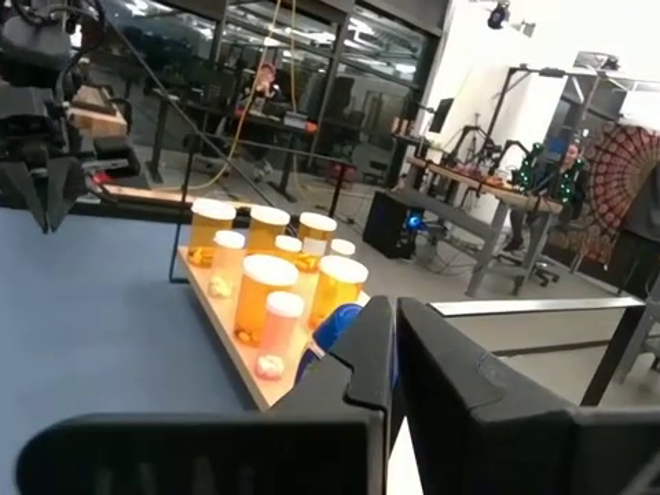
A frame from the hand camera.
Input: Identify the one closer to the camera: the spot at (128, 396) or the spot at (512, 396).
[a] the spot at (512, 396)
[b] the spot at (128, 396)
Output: a
